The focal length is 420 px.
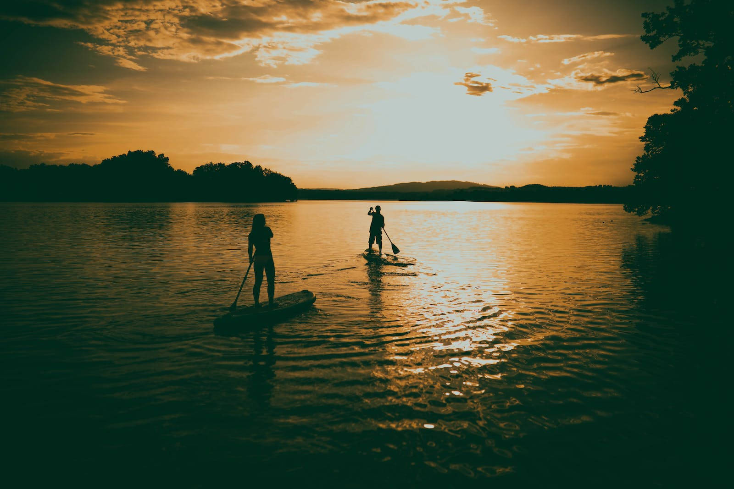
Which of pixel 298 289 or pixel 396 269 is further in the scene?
pixel 396 269

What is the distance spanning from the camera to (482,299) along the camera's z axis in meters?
13.1

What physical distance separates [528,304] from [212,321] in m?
8.98

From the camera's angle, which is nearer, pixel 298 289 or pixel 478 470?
pixel 478 470

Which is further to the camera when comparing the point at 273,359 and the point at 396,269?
the point at 396,269

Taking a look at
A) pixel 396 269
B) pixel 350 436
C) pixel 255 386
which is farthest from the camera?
pixel 396 269

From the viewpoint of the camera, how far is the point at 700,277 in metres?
18.0

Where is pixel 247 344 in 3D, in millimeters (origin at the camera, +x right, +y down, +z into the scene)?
(-2506, 2097, 8758)

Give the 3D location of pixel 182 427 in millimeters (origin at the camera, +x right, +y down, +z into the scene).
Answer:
(-2416, 2395, 5465)

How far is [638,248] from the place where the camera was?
29.3 meters

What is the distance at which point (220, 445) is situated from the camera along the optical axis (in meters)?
5.07

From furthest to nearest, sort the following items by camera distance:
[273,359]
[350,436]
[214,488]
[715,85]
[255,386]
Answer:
[715,85]
[273,359]
[255,386]
[350,436]
[214,488]

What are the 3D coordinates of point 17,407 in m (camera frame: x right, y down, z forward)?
(-5.01, 2.34, 5.98)

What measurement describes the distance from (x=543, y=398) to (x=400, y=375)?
2.28m

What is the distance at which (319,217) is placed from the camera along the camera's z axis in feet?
245

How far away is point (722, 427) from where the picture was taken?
5641 millimetres

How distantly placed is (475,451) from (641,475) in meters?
1.76

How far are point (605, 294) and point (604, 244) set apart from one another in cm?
1982

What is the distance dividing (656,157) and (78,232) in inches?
1961

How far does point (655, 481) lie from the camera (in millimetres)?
4512

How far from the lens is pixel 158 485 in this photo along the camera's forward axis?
4379 mm

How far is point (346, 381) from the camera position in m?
6.96

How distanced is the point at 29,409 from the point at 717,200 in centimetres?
3639
